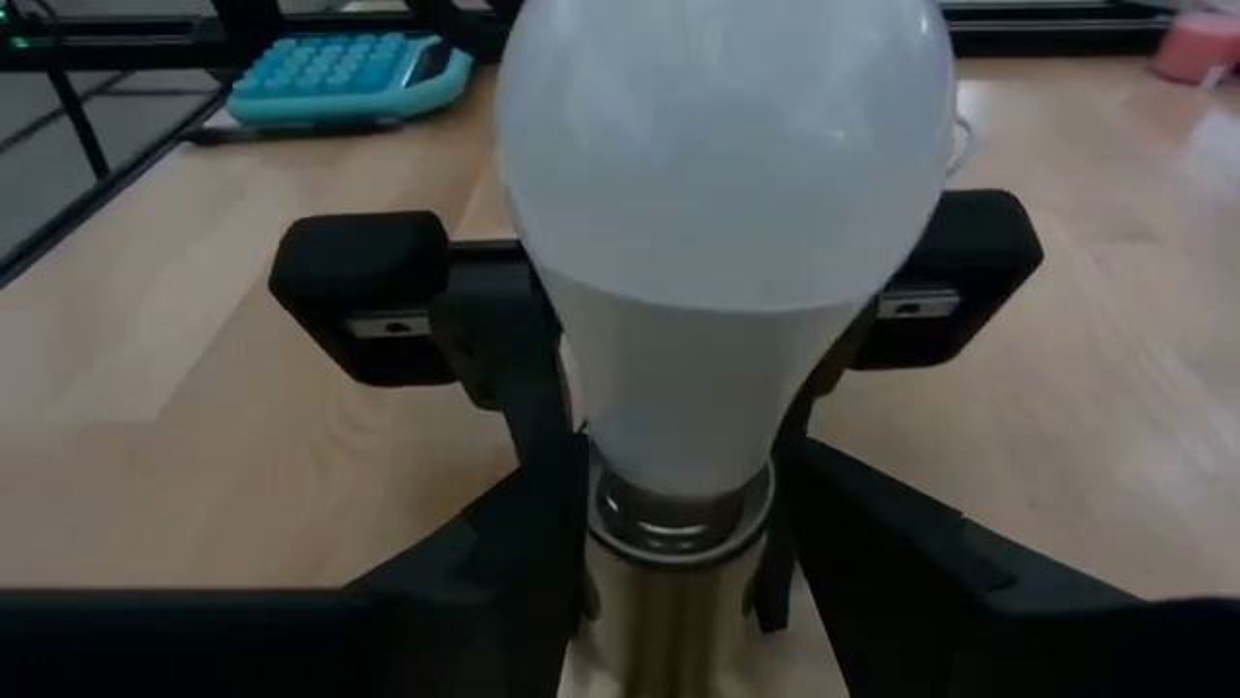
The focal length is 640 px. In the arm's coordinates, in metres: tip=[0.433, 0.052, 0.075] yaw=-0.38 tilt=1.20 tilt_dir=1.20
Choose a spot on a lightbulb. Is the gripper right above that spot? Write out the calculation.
Lightbulb: at (725, 126)
Going straight down, the gripper lands at: (675, 661)
Gap right in the picture: about 0.000 m
Gap up in the picture: about -0.014 m, ignoring height (the point only appears above the landing spot because of the viewpoint)
Picture right, in the arm's axes = (cos(yaw), sin(yaw)) = (cos(-0.38), sin(-0.38)) = (0.929, -0.371)
Picture up, in the arm's axes = (-sin(yaw), cos(yaw)) = (0.371, 0.929)
Move = gap right * picture right + gap up * picture up = 0.000 * (0.929, -0.371) + (-0.014) * (0.371, 0.929) = (-0.005, -0.013) m
New position = tip + move = (0.433, 0.052) + (-0.005, -0.013) = (0.428, 0.039) m
Length of the move = sqrt((-0.005)^2 + (-0.013)^2) = 0.014 m
Lined up (within 0.02 m)? 0.014 < 0.02, so yes
